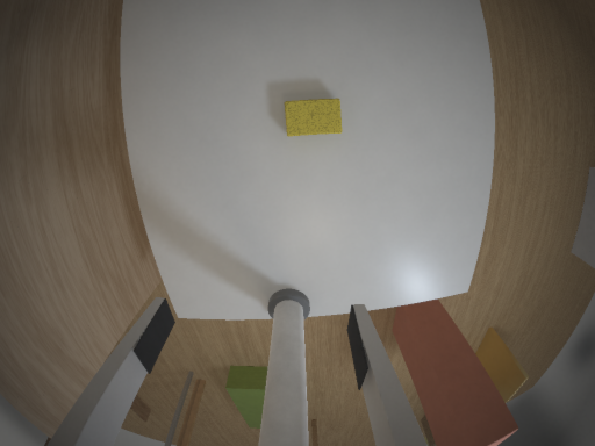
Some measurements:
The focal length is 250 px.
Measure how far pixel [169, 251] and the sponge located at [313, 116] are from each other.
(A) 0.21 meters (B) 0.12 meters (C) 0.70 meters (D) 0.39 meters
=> D
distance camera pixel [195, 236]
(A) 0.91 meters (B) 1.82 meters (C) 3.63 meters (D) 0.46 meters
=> D
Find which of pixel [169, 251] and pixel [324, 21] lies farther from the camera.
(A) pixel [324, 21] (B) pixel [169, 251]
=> B
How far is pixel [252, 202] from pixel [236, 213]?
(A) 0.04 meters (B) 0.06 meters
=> A
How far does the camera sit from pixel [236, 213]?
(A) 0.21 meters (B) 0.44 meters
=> B
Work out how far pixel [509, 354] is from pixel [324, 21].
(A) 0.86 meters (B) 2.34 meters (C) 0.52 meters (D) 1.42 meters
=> B
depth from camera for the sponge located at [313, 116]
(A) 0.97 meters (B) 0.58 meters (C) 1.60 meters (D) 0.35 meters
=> D
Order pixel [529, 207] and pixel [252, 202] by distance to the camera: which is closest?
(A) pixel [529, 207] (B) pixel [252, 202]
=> B
